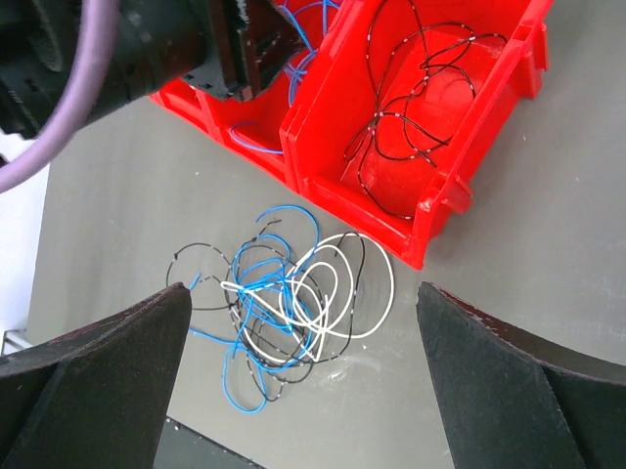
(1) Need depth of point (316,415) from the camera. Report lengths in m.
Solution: 0.331
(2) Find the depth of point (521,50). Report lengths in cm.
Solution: 20.0
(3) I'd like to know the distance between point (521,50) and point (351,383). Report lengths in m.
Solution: 0.261
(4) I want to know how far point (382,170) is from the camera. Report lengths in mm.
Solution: 318
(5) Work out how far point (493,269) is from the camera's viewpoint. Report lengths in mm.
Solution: 267
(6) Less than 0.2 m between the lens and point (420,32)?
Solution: No
